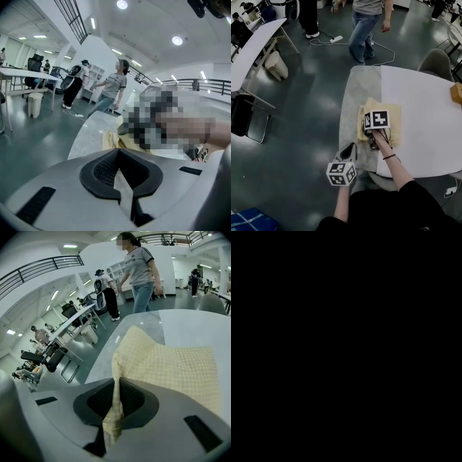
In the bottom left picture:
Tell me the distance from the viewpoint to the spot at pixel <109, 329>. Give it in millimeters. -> 1844 mm
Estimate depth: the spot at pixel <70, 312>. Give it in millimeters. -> 1836 mm
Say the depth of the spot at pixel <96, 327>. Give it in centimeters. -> 218.9 cm
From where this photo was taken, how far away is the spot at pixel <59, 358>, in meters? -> 0.996 m
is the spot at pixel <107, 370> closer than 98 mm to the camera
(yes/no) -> no
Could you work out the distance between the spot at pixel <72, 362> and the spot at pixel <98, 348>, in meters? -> 0.806 m
